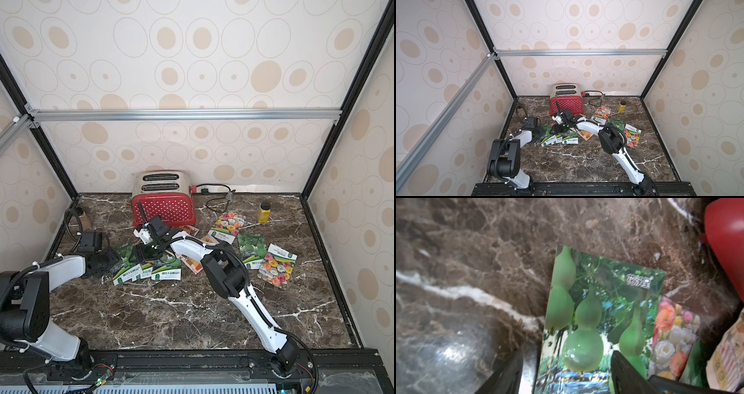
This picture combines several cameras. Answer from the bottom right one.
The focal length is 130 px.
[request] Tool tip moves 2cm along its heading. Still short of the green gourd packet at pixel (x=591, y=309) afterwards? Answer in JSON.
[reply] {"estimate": true}
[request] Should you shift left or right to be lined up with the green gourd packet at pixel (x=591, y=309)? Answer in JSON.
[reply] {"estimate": "right"}
